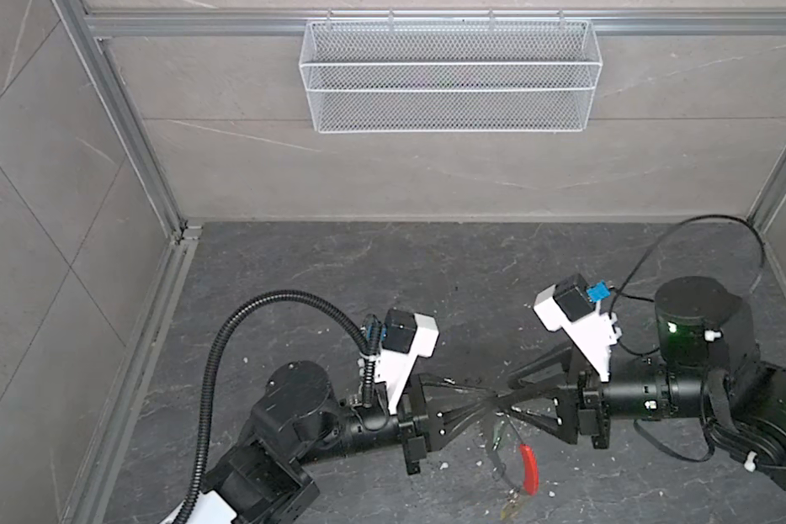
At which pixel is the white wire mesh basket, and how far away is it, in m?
(349, 68), 0.919 m
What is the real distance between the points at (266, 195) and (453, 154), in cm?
38.1
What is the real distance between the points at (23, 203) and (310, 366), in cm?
56.3
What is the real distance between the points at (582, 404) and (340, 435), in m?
0.23
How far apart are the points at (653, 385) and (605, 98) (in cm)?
66.0
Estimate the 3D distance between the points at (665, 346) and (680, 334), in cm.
2.5
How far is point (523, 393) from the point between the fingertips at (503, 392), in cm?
4.3
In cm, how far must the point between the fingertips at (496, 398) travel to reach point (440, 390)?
6.3
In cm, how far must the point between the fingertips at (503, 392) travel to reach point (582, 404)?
9.9
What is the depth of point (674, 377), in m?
0.53
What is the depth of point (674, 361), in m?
0.51
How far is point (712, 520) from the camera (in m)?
0.86
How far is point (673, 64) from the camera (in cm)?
100.0
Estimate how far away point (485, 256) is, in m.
1.18
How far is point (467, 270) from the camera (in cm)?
115.6
